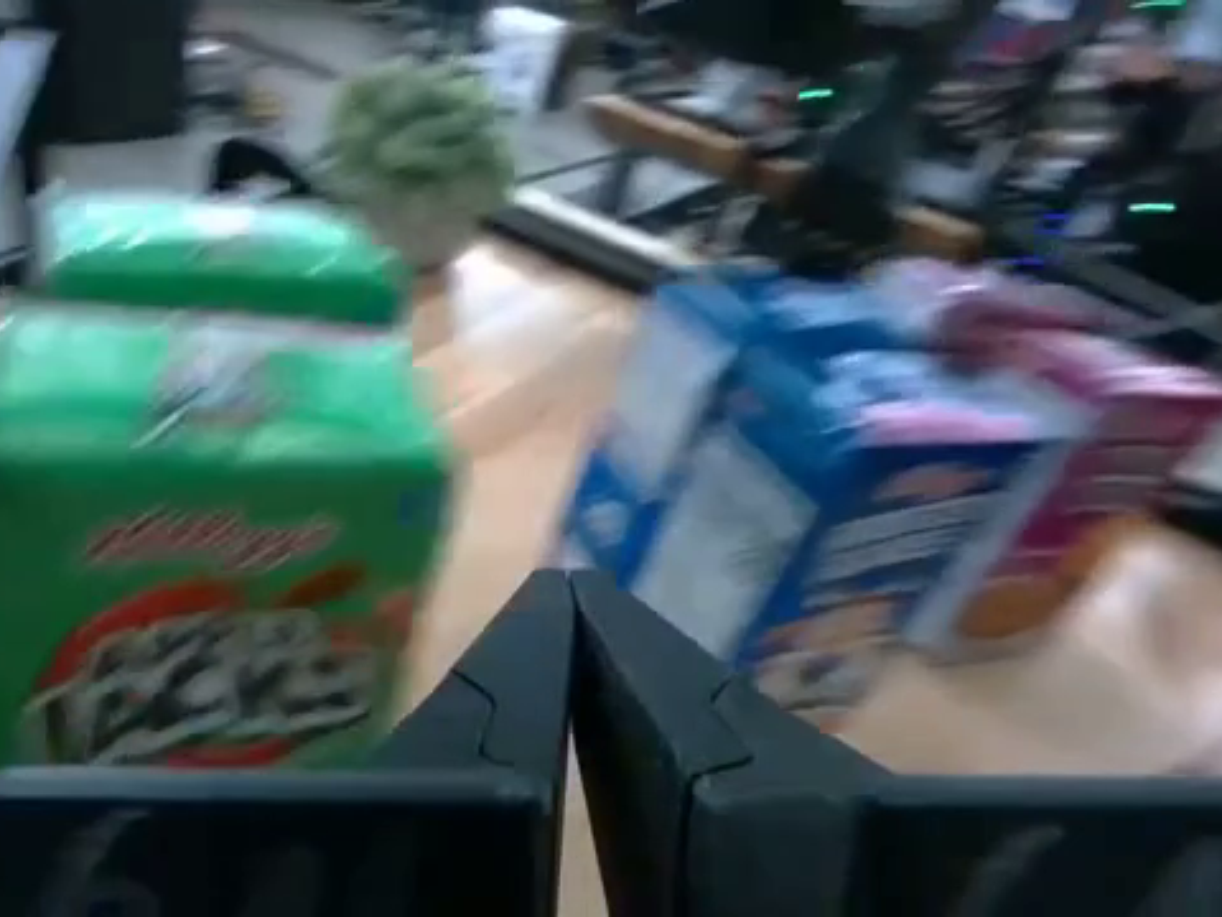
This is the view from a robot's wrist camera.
Please report the distance between the lens and the box at column 184, row 475. I need it in mm.
=> 117
Please report the distance between the lens and the potted plant. I need it in mm.
=> 564
Give your best guess for how wide the potted plant is. I need it in mm.
=> 133
Using depth, how far is the potted plant at column 418, row 154 from the box at column 184, row 475? I need it in mm.
=> 496
